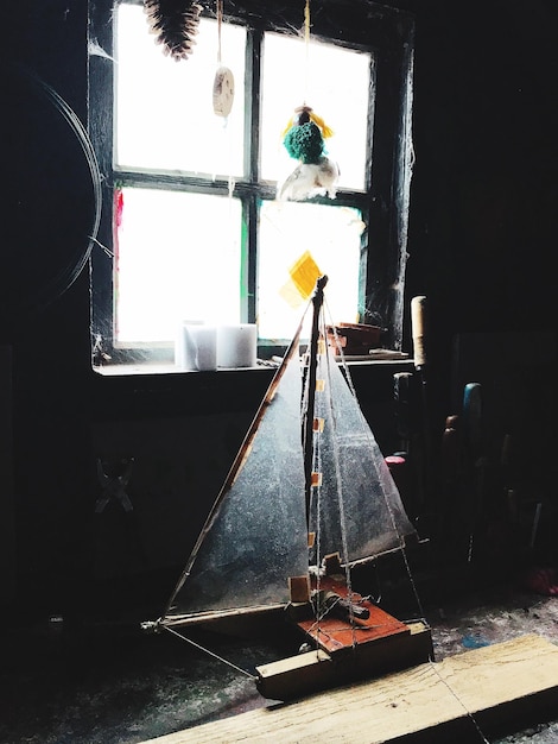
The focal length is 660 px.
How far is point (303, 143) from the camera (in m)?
2.152
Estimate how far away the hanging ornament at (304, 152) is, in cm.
221.9
